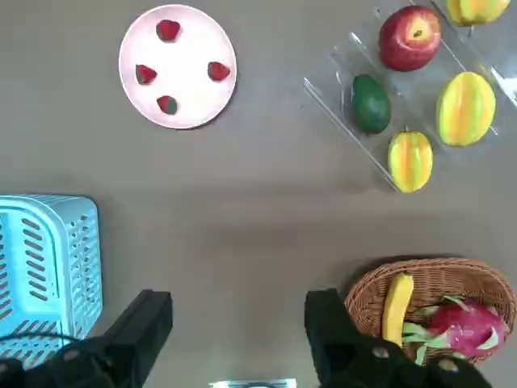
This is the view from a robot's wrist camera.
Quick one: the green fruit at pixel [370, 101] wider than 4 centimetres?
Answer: Yes.
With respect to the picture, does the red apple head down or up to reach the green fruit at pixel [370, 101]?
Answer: Down.
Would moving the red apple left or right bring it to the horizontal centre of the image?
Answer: Left.
